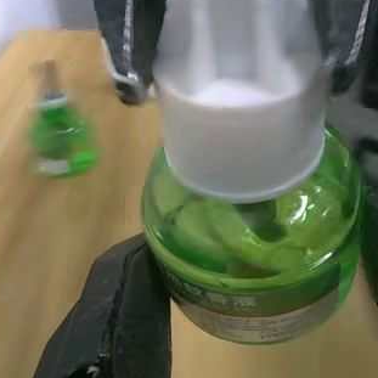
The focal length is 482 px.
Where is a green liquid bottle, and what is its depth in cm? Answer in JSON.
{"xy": [252, 236], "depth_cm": 7.5}
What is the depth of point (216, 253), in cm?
7.6
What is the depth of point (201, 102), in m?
0.06
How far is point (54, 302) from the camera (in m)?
0.24
